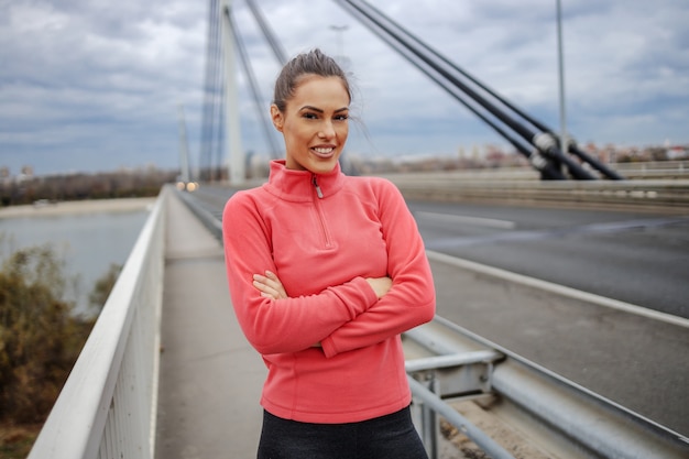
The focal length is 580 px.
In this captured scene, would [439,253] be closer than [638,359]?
No

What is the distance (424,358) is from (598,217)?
984 cm

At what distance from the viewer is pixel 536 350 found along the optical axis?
3582 millimetres

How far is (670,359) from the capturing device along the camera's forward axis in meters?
3.28

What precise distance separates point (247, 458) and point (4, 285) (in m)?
14.6

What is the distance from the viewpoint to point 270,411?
142 centimetres

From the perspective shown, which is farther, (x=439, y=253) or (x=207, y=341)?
(x=439, y=253)

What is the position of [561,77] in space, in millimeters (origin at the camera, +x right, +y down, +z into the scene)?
(6420, -4486, 17109)

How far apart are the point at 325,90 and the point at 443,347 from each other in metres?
1.37

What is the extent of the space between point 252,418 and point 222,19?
105 feet

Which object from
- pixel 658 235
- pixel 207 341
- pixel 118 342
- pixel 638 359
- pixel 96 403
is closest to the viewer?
pixel 96 403

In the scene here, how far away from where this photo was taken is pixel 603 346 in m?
3.58

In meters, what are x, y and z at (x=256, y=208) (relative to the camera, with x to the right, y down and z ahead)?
(-0.22, -0.05, 1.49)

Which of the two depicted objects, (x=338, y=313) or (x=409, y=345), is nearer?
(x=338, y=313)

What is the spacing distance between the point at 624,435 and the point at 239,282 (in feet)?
3.48

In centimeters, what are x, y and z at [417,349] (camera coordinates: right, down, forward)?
(34, 56, 269)

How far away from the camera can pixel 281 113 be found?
153cm

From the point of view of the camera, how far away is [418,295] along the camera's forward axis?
59.3 inches

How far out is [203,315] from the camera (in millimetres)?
5367

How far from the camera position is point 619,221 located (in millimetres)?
10070

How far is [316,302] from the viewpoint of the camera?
1.38m

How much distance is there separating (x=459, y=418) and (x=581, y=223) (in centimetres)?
935

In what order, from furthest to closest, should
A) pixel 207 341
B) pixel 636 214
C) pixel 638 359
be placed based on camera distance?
1. pixel 636 214
2. pixel 207 341
3. pixel 638 359
